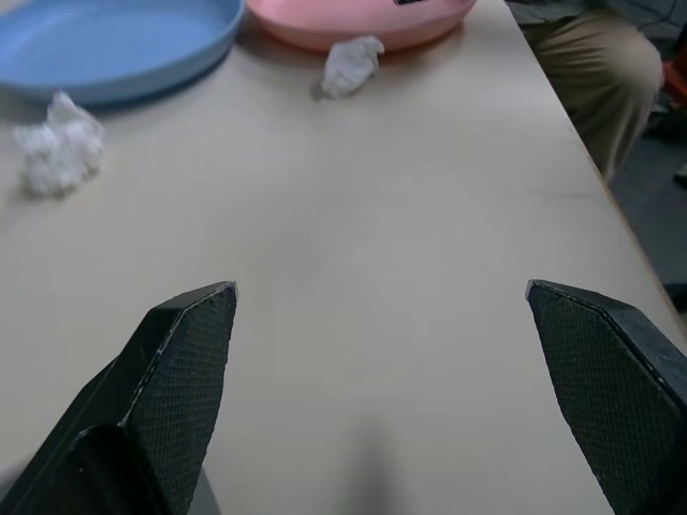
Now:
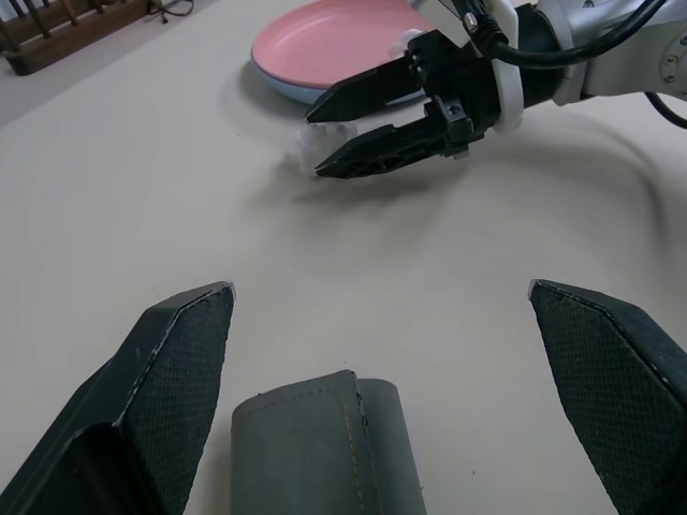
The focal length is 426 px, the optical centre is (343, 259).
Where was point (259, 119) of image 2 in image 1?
out of view
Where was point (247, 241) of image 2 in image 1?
out of view
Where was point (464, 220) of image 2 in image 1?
[244, 196]
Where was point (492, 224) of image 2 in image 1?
[274, 192]
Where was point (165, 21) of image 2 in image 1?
out of view
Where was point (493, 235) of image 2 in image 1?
[277, 203]
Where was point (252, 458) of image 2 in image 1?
out of view
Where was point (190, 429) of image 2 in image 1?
on the gripper
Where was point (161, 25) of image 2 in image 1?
out of view
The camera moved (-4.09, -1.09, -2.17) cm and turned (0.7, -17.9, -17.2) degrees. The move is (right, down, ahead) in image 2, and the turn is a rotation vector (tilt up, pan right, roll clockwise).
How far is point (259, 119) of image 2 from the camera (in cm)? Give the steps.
In image 1: out of view, so can't triangulate
Estimated depth: about 34.5 cm
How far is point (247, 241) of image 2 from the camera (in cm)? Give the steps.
In image 1: out of view, so can't triangulate
Estimated depth: about 25.2 cm
